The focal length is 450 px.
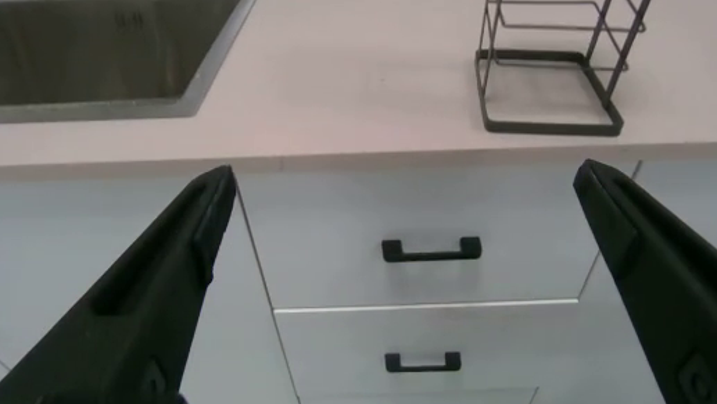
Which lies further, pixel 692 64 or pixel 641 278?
pixel 692 64

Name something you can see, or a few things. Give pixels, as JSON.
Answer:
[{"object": "wire rack", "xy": [552, 68]}]

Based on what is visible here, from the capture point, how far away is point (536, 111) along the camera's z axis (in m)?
0.386

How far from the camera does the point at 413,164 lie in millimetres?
383

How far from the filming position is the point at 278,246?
1.520 ft

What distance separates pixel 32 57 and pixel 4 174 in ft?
1.714

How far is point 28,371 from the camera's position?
68 millimetres

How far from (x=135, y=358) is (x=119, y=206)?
1.245 feet

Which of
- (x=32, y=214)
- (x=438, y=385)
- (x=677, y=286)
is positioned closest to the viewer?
(x=677, y=286)

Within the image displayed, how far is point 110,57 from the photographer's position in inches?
30.39

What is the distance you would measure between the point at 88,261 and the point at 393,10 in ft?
1.533

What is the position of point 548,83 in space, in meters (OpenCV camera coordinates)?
(0.179, -0.112, 0.421)

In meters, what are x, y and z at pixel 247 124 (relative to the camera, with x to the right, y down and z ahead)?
(-0.097, -0.067, 0.395)

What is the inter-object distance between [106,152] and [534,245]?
0.415 metres

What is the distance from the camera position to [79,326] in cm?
7.6

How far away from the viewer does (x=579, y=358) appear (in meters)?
0.643

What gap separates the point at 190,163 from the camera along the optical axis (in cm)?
36.2

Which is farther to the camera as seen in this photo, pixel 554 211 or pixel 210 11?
pixel 210 11
